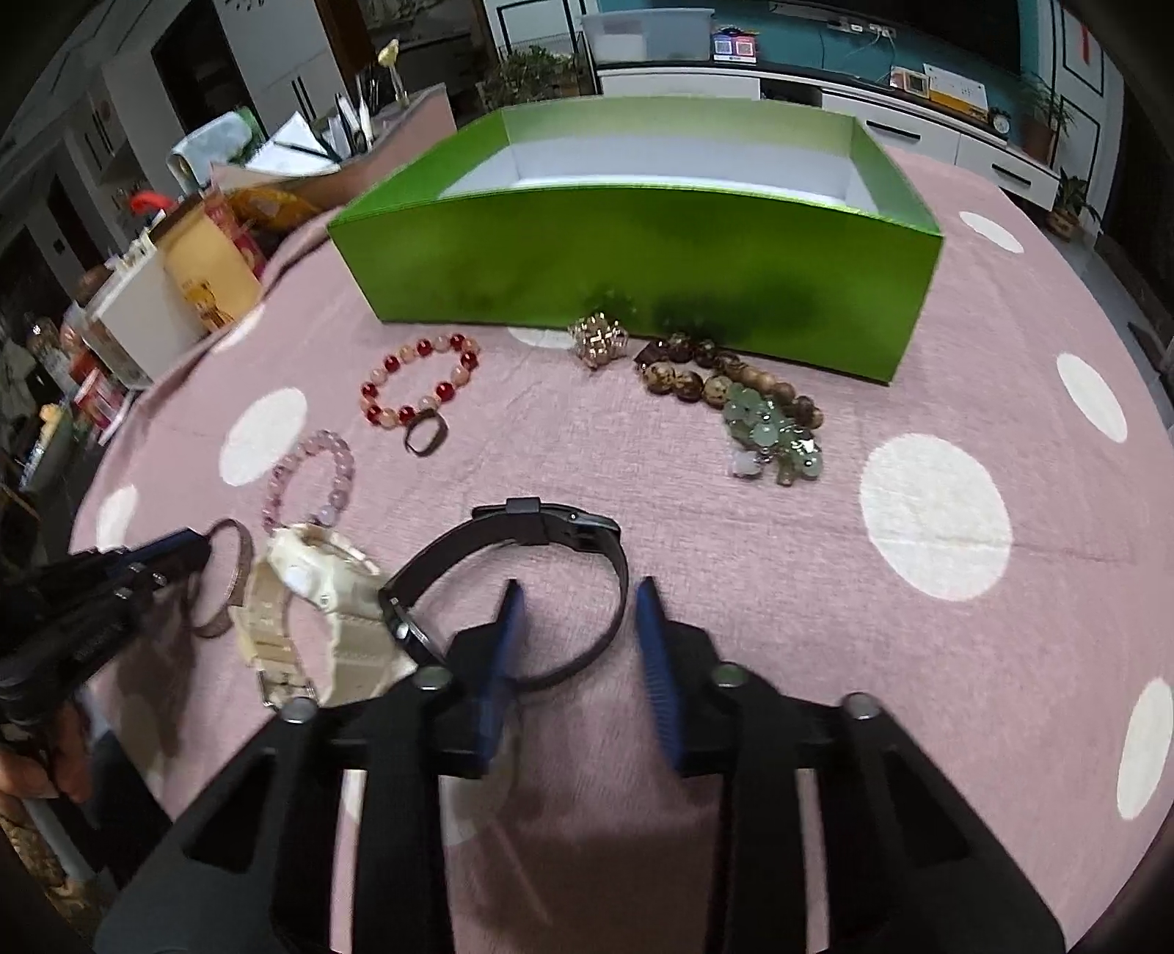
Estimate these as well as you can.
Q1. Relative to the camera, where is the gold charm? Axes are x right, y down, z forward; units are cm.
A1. [0.7, -5.6, 17.9]

